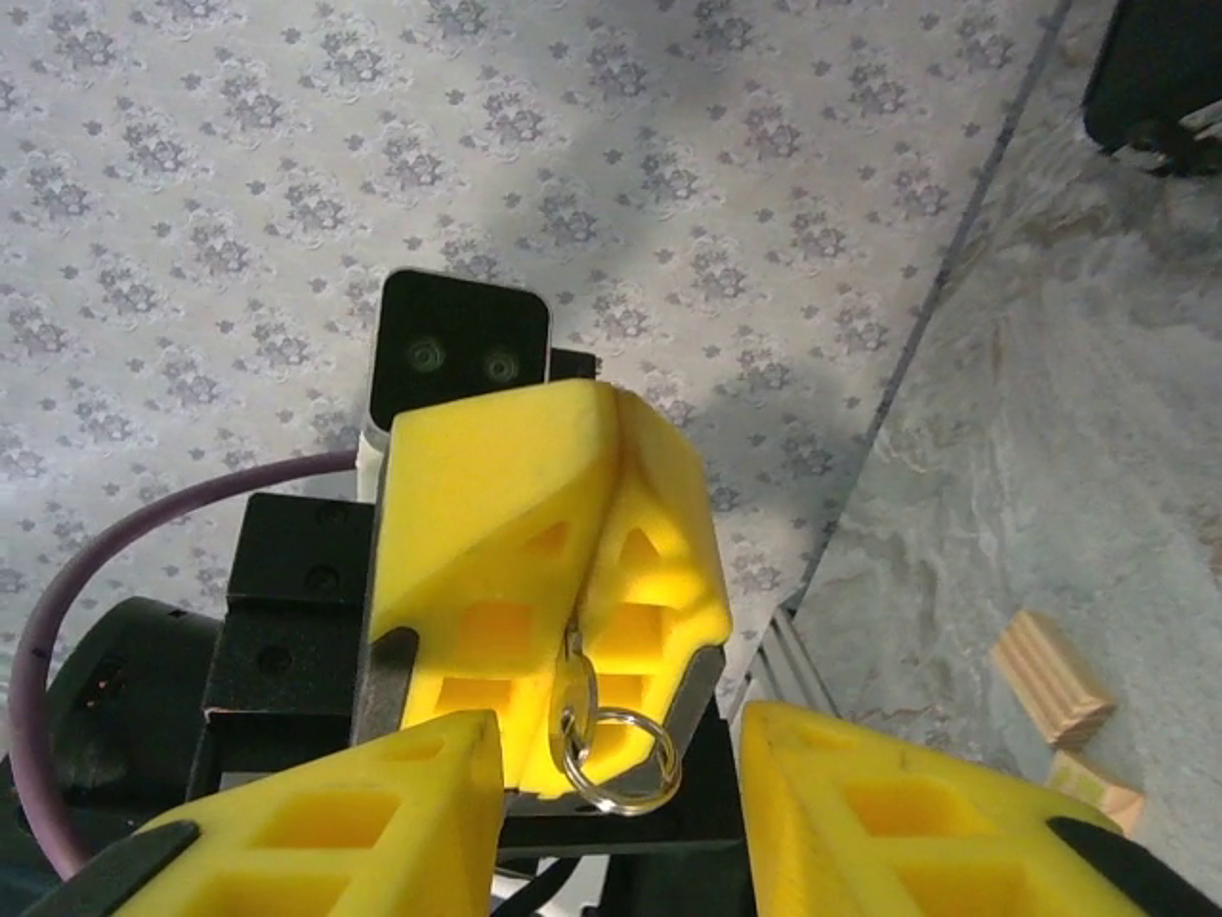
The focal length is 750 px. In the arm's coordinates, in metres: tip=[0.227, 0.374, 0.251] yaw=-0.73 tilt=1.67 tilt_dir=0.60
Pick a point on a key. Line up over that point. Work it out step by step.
Key: pixel (579, 673)
Where the gripper would land: (621, 741)
Offset right in the picture ≈ 0.005 m (as if seen from straight overhead; perspective puts the point's pixel left of the landing spot)
Offset up in the picture ≈ 0.005 m
Picture right, in the arm's axes = (cos(yaw), sin(yaw)) = (cos(-0.73), sin(-0.73)) = (0.745, -0.667)
Picture up, in the arm's axes = (-sin(yaw), cos(yaw)) = (0.667, 0.745)
Move = offset right * picture right + offset up * picture up = 0.005 * (0.745, -0.667) + 0.005 * (0.667, 0.745) = (0.007, 0.000) m
New position = tip + move = (0.227, 0.374) + (0.007, 0.000) = (0.234, 0.374) m
Distance to move = sqrt(0.007^2 + 0.000^2) = 0.007 m
Lined up already (within 0.02 m)? 0.007 < 0.02, so yes
